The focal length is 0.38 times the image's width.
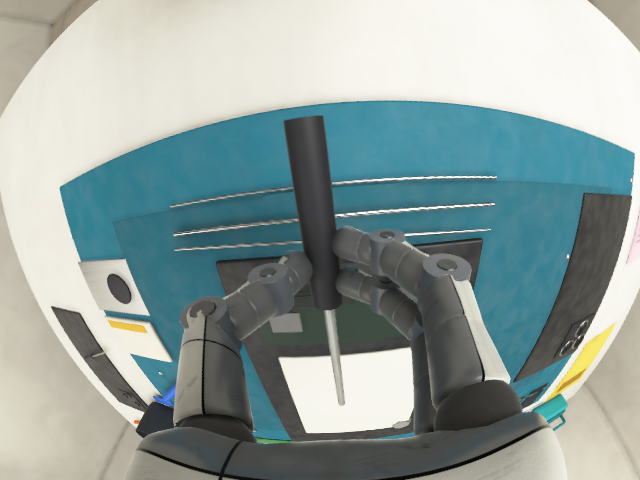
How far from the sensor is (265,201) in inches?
11.86

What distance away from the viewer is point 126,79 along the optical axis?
0.786 ft

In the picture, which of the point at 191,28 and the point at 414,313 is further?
the point at 191,28

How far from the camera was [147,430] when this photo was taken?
0.443 metres

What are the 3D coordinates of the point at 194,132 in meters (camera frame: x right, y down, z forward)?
(-0.165, -0.142, 0.269)

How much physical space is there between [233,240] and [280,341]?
0.609 ft

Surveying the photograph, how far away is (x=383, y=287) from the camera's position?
0.106 metres

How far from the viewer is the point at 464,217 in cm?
30.0

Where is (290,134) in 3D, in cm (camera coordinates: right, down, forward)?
(-1.2, -4.4, 9.5)

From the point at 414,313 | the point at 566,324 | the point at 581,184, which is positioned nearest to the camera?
the point at 414,313

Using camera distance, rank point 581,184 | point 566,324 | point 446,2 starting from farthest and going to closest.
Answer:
point 566,324 > point 581,184 > point 446,2

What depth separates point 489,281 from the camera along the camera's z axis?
1.111ft

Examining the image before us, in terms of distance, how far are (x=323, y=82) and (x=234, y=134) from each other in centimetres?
12.8

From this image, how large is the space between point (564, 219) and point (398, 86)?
39.4 centimetres

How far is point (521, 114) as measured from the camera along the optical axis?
0.239 metres

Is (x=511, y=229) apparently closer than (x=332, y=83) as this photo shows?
No

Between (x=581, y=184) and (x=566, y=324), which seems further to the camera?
(x=566, y=324)

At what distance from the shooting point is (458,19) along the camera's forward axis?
0.202 m

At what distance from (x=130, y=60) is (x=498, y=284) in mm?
726

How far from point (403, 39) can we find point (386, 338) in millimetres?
447

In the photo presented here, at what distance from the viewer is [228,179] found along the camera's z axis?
0.962 feet

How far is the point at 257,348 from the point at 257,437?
0.497m

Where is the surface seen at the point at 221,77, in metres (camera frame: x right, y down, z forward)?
(-0.130, -0.214, 0.252)
